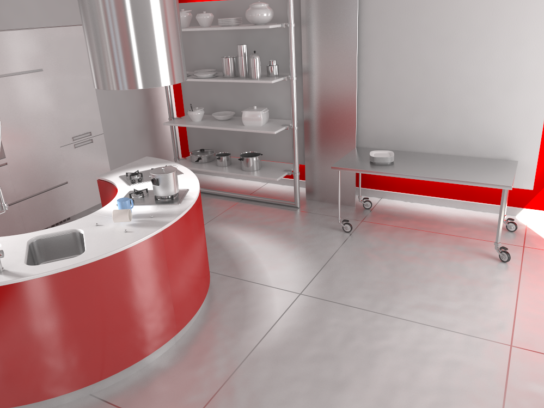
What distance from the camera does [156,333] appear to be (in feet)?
10.1

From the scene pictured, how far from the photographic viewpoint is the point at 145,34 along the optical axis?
3.03m

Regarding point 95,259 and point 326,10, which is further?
point 326,10

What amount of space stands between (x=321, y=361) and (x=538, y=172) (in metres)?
3.09

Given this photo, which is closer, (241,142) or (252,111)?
(252,111)

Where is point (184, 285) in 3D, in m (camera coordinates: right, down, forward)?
(-0.59, 0.55, 3.27)

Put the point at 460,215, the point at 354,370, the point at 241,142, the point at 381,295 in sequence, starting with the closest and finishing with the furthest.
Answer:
the point at 354,370 → the point at 381,295 → the point at 460,215 → the point at 241,142

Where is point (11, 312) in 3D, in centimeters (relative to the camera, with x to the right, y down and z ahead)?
(-136, 57, 251)

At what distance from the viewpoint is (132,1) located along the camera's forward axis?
2.94 meters

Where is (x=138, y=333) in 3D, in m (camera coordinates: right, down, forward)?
(-0.82, 0.79, 2.96)

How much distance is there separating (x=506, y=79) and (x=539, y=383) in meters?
2.65

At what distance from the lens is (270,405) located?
2.75 m

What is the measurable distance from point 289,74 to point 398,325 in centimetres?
273

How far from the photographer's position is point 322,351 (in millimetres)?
3159

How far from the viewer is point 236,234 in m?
4.86

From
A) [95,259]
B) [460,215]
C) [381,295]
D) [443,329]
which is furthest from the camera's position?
[460,215]

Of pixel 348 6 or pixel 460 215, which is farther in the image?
pixel 460 215

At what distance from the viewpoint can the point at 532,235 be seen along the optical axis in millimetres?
4522

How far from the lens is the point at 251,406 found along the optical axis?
9.02ft

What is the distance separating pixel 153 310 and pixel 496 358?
216 cm

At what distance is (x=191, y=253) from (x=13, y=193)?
7.82 feet

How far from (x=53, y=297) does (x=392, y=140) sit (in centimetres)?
358

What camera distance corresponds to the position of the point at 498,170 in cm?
421
